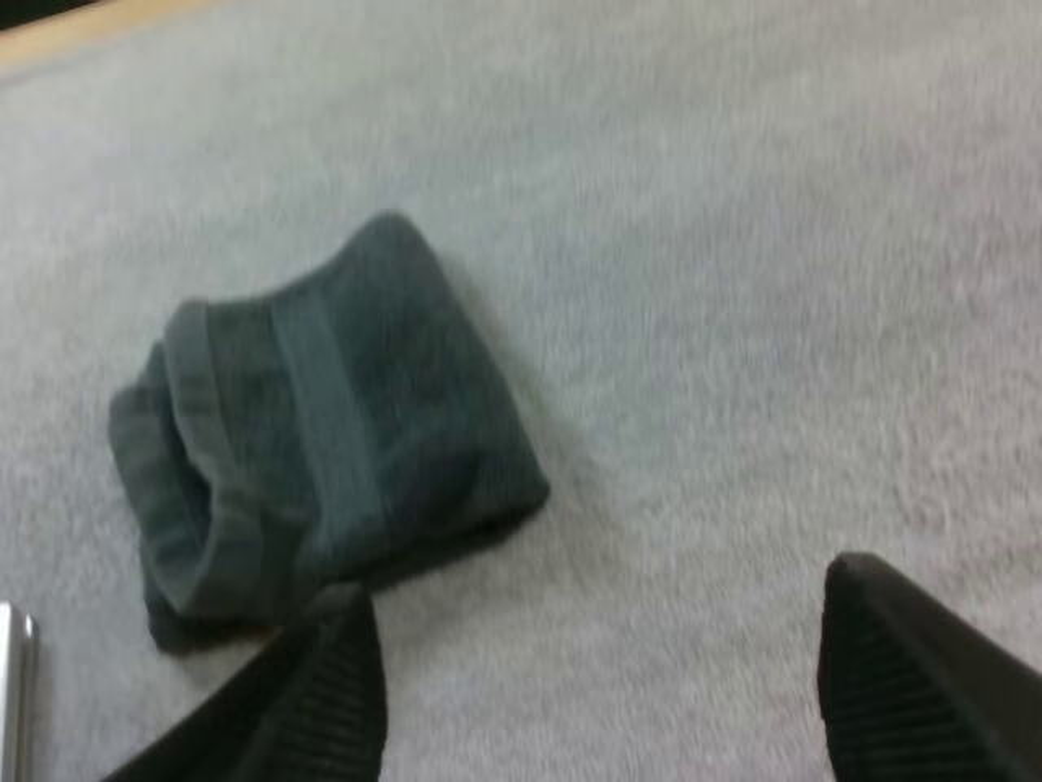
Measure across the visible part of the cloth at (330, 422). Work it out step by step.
Real size ≈ 13.6 cm
Edges: (132, 507), (488, 355)
Size in the image = √((488 − 132)² + (507 − 355)²) = 387 px
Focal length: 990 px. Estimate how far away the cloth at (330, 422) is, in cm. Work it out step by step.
Depth = focal length × real size / size in the image = 990 × 13.6 / 387 = 34.8 cm
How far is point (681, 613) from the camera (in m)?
0.320
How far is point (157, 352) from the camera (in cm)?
39.9
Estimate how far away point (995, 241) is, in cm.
39.6
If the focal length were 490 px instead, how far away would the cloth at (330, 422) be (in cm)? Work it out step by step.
Depth = focal length × real size / size in the image = 490 × 13.6 / 387 = 17.2 cm
